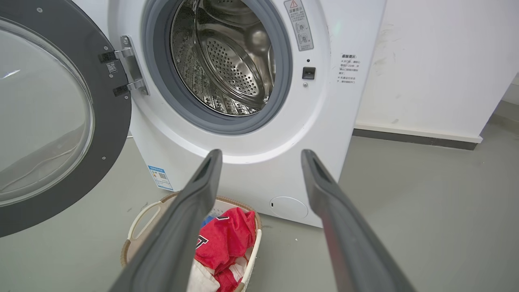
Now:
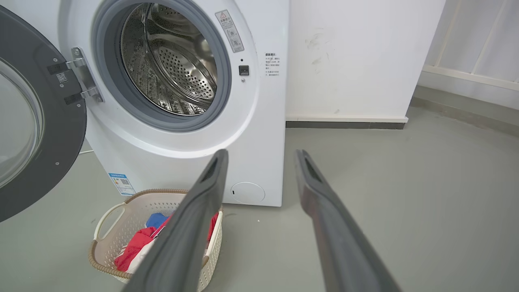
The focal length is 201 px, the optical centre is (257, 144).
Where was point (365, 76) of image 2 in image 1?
[437, 83]
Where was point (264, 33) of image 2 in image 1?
[346, 28]
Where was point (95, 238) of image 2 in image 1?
[128, 238]
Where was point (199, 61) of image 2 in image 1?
[248, 54]
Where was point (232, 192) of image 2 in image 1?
[271, 204]
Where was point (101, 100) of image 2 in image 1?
[146, 93]
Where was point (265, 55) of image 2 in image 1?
[341, 57]
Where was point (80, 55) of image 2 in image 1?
[129, 44]
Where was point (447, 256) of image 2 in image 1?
out of view
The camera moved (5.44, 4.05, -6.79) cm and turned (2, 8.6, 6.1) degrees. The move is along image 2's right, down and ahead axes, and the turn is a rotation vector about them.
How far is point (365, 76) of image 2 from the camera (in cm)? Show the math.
Same point in image 1: (437, 83)
Lens distortion: too large to triangulate
Depth ~ 97.1 cm
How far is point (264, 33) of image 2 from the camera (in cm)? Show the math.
Same point in image 1: (346, 28)
Lens distortion: small
With the camera's turn undone = (346, 28) rotated by (-2, -8.6, -6.1) degrees = (299, 36)
Parallax in x = 299 - 264 = 35 px
Pixels from centre = 299 - 257 = 42 px
Depth = (focal length * move right - pixels from centre * move ahead) / parallax = (201 * 5.44 - 42 * (-6.79)) / 35 = (1093.44 - (-285.18)) / 35 = 1378.62 / 35 = 39.4 cm
